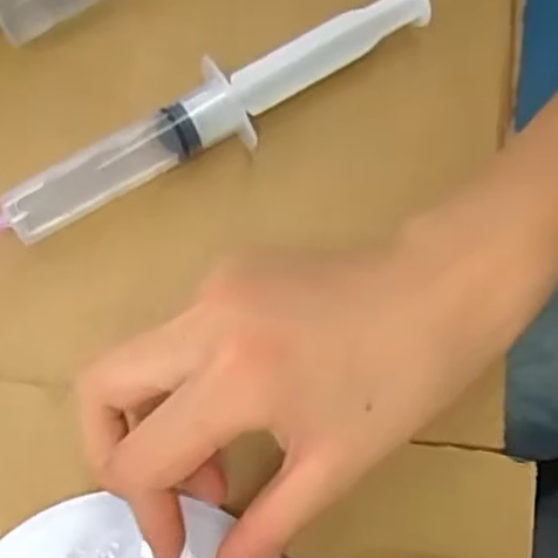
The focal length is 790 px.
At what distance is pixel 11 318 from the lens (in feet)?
0.92

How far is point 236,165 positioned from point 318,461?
4.88 inches

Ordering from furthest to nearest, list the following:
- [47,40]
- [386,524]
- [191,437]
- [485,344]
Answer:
[47,40] > [386,524] > [485,344] > [191,437]

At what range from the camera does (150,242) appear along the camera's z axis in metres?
0.29

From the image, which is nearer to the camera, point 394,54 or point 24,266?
point 24,266

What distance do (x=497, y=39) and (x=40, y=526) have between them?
0.25 metres

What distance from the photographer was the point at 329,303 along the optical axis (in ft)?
0.73

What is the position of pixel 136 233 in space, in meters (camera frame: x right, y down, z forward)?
(-0.053, -0.016, 0.287)

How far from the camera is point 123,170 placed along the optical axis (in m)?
0.29

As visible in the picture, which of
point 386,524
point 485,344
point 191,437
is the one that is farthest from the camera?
point 386,524

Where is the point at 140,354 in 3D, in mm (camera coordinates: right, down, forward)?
(-40, 22, 222)

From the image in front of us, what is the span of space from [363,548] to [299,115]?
16.0 cm

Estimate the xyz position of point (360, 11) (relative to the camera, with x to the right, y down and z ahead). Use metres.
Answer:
(0.030, -0.101, 0.305)

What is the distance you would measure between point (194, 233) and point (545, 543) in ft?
0.78

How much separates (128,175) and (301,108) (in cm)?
7.2

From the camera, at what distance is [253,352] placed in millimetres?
206

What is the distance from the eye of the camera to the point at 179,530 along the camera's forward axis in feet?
0.75

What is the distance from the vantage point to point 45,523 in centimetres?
25.7

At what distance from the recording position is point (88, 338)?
0.915ft

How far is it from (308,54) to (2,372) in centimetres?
16.3

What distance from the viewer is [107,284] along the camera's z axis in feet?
0.93

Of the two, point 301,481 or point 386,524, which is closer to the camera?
point 301,481

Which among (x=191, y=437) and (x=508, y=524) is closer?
(x=191, y=437)
